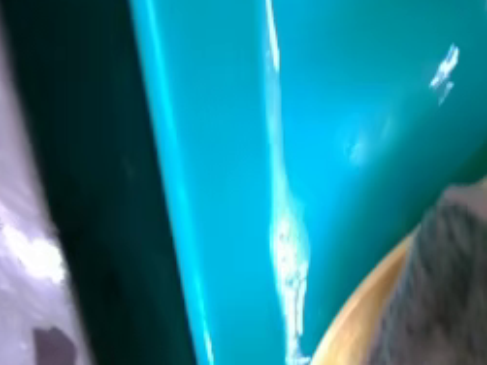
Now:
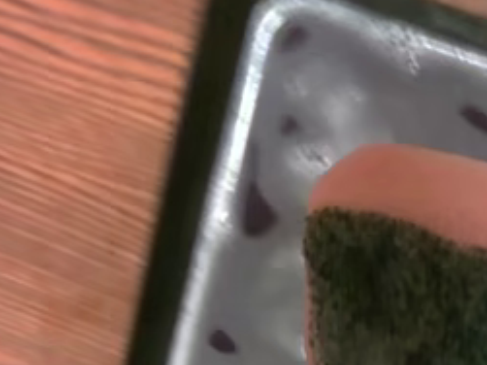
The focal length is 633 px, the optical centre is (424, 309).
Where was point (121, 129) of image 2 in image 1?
out of view
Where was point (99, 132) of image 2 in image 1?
out of view
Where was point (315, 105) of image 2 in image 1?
out of view
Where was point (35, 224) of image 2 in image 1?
out of view
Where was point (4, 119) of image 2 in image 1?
out of view
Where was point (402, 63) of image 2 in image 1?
out of view
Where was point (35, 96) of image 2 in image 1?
out of view
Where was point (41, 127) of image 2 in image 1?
out of view
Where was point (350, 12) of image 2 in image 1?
out of view
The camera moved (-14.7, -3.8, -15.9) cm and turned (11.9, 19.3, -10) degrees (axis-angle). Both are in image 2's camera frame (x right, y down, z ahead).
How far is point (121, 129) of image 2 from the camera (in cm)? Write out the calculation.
In image 1: out of view, so can't triangulate
Depth: about 26.2 cm
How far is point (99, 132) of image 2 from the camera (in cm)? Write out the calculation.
In image 1: out of view, so can't triangulate
Depth: about 26.3 cm
